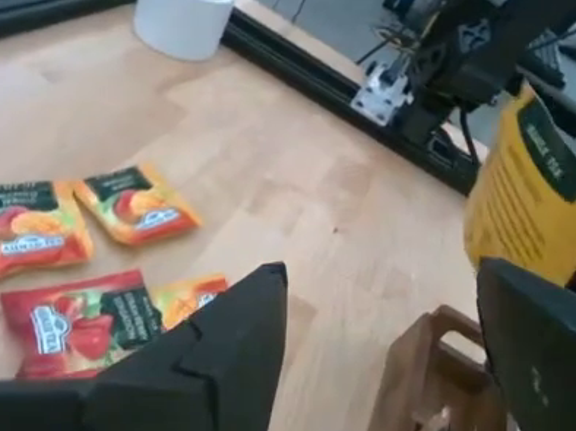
Working up from the photo's lower edge, would the orange-yellow sachet at (19, 219) be met later than the red sachet at (82, 322)?
yes

Going by the picture, should the orange-yellow sachet at (19, 219) be shifted right or left to make it less off-centre?
right

